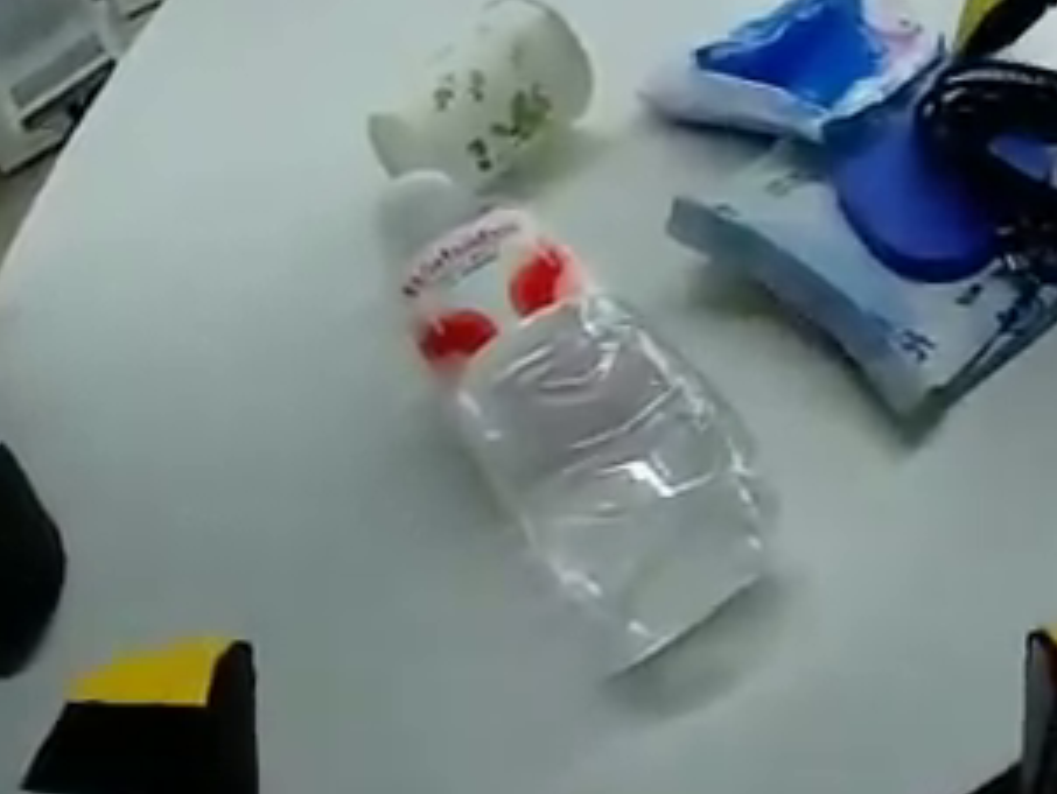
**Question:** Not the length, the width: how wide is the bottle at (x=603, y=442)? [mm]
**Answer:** Roughly 50 mm.

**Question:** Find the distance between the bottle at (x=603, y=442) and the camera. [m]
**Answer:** 0.163 m.

